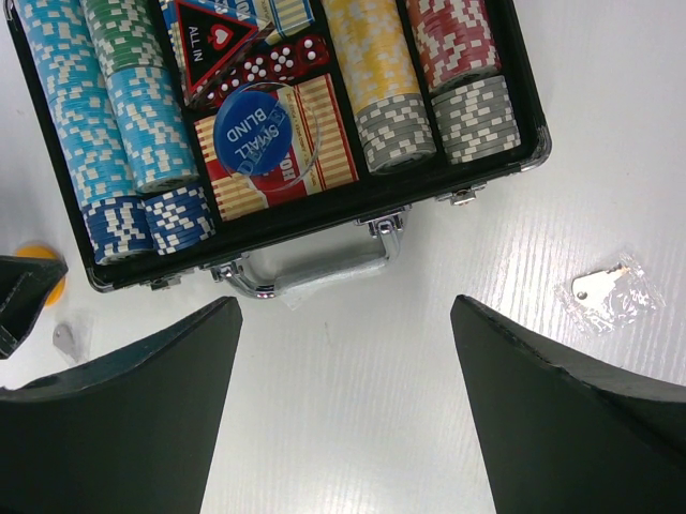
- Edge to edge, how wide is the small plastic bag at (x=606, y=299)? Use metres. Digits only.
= 0.05
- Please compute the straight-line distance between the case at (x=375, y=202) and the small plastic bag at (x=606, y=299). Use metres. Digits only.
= 0.15
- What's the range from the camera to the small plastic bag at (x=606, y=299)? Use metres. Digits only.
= 0.25
